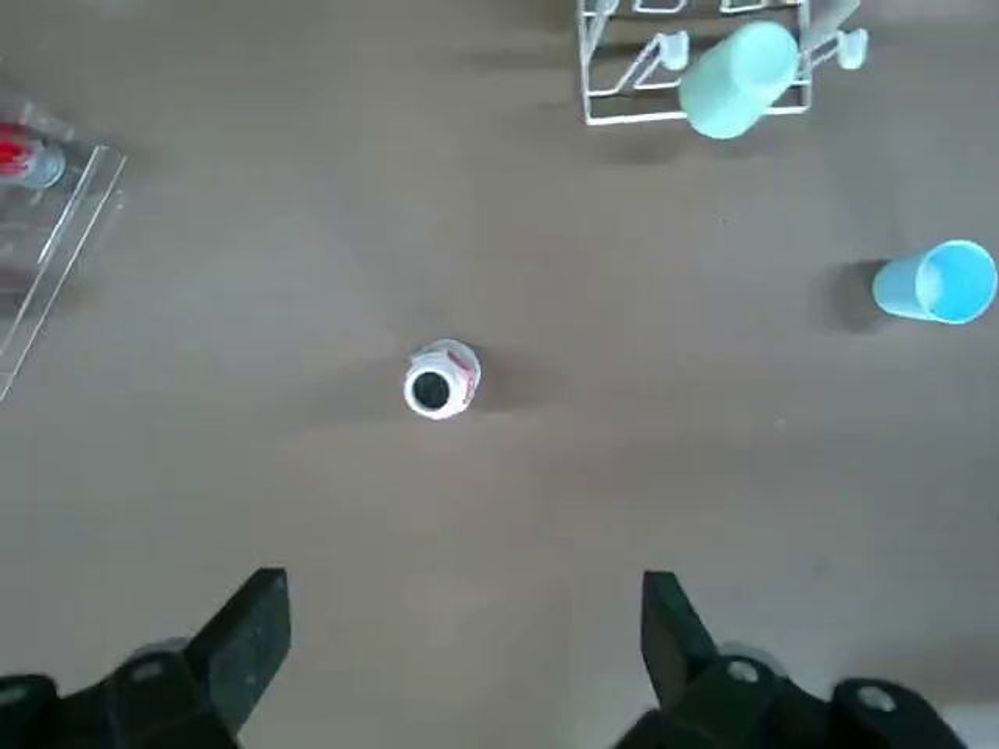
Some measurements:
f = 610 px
The bottle @ (439, 383) lies at roughly 0.455 m from the camera.
The TCP must translate sideways to align with the bottle @ (439, 383), by 0.044 m left.
The gripper's vertical error to the bottle @ (439, 383), expressed in its own frame, is 0.012 m up.
